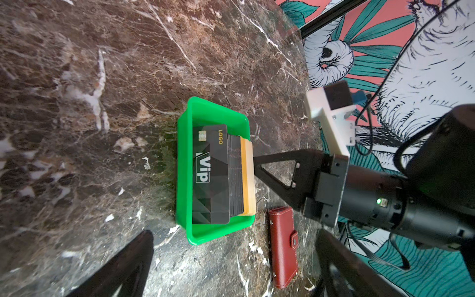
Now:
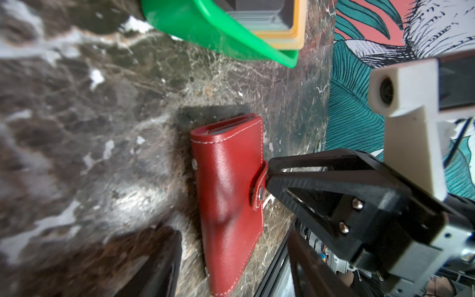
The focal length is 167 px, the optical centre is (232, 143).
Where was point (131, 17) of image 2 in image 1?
[170, 228]
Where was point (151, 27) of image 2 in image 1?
[178, 227]
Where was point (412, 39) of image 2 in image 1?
[385, 121]
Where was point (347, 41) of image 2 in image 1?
hidden
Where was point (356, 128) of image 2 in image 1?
hidden
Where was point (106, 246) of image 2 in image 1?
out of view
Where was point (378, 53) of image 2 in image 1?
[361, 133]
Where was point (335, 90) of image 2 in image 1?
hidden
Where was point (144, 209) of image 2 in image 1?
out of view
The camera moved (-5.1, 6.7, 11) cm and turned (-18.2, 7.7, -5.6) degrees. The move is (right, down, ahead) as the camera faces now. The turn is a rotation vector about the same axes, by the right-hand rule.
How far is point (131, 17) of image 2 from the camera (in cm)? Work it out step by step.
Same point in image 1: (170, 228)
Lens distortion: small, but non-square pixels can throw off triangulation
Depth ~ 6.8 cm
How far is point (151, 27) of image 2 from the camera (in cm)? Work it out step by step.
Same point in image 1: (178, 227)
Lens distortion: small, but non-square pixels can throw off triangulation
Depth ~ 7.4 cm
